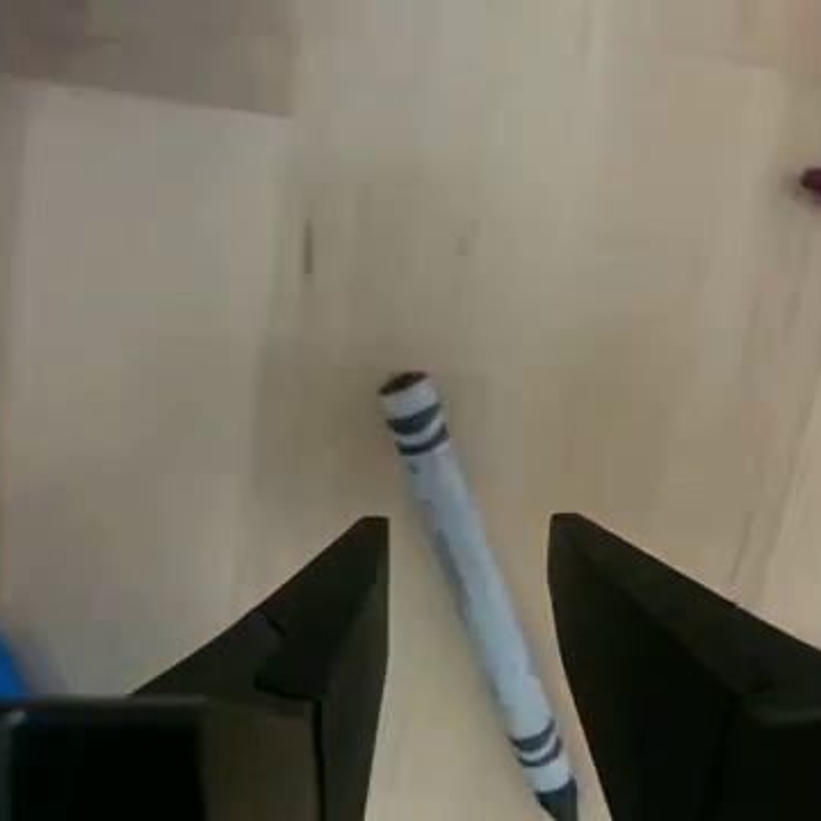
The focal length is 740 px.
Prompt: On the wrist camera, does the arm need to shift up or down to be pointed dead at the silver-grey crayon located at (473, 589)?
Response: down

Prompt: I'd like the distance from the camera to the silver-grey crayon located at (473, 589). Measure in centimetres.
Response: approximately 12.7 centimetres

